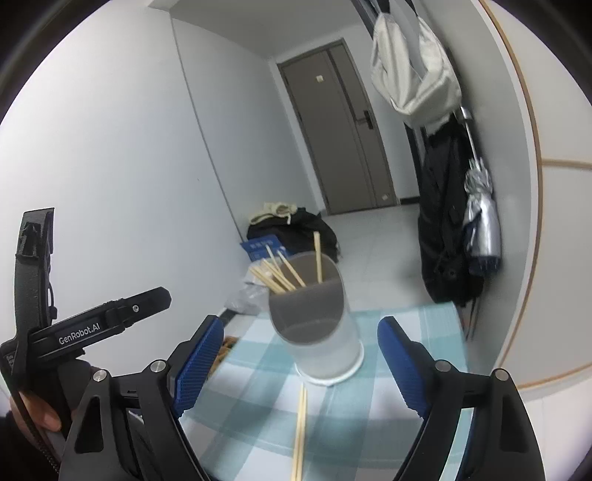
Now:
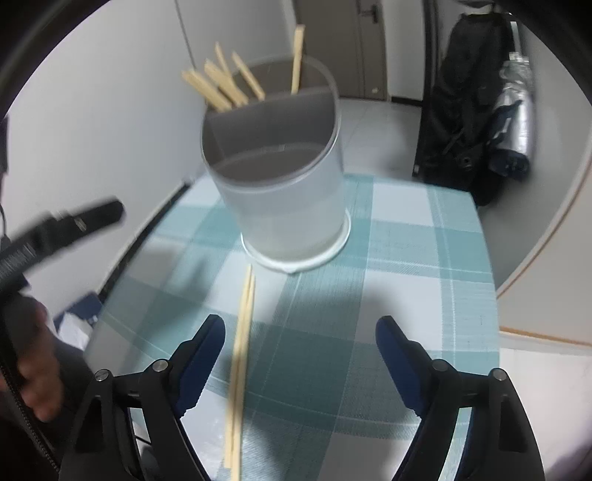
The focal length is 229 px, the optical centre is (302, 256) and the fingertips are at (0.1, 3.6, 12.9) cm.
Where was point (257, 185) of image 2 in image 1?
[307, 344]
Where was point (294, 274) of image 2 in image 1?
[331, 386]
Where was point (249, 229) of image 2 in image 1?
[302, 364]
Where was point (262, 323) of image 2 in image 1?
[313, 415]
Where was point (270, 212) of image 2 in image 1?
[314, 356]
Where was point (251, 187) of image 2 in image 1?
[303, 345]
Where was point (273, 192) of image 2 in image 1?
[316, 347]
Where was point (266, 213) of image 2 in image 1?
[312, 356]
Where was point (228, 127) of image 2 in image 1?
[285, 305]
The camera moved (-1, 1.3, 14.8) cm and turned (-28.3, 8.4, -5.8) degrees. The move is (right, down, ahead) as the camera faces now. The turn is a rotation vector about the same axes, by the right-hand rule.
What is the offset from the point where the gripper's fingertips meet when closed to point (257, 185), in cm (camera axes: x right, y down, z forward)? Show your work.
In image 1: (307, 344)
Lens distortion: too large to triangulate
Depth by eye ~ 13.7 cm
Right of the camera ~ -2.8 cm
Down from the camera ~ -4.5 cm
Offset = (right, down, depth) - fingertips = (-2.8, -4.5, 13.7) - (0.1, 3.6, 12.9) = (-2.9, -8.1, 0.8) cm
Would the fingertips close on that exact spot? no
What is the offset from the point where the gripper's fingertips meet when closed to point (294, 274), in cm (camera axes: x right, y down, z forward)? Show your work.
In image 1: (331, 386)
Lens distortion: too large to triangulate
Depth by eye ~ 21.5 cm
Right of the camera = (x - centre x) * depth / focal length = (294 - 302) * 21.5 / 229 = -0.8 cm
Down from the camera = (y - centre y) * depth / focal length = (274 - 256) * 21.5 / 229 = 1.7 cm
Offset = (right, down, depth) - fingertips = (-0.8, 1.7, 21.5) - (0.1, 3.6, 12.9) = (-0.9, -1.9, 8.6) cm
Would the fingertips close on that exact spot? no
